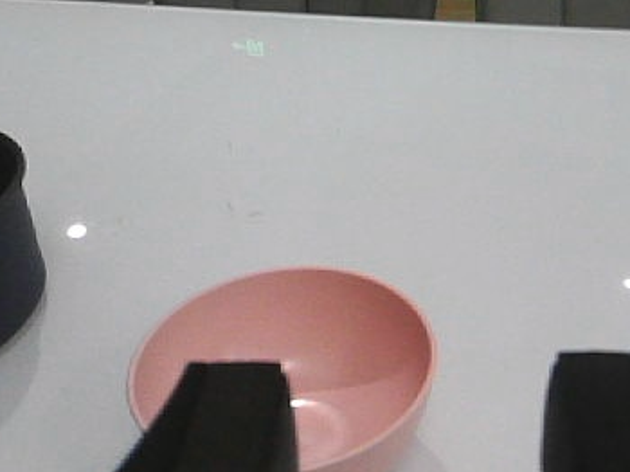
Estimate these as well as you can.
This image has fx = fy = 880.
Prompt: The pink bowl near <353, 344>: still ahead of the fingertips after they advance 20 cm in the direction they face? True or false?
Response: true

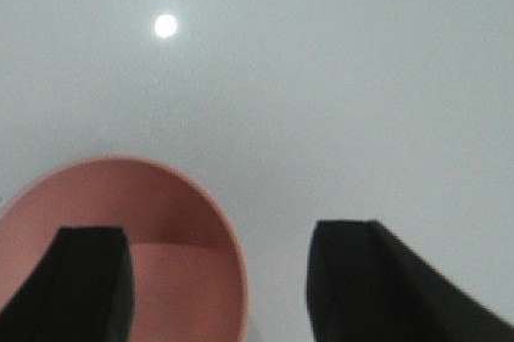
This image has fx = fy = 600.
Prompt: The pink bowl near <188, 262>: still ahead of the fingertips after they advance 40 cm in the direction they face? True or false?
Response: false

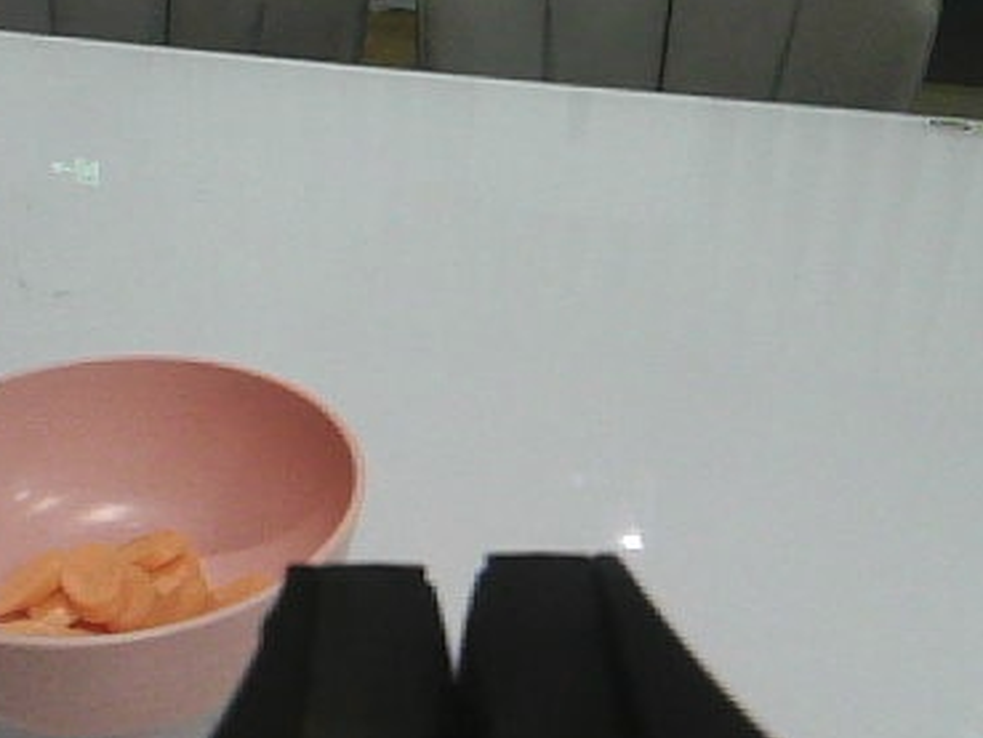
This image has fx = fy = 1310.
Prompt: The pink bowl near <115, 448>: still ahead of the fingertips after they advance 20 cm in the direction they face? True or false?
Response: true

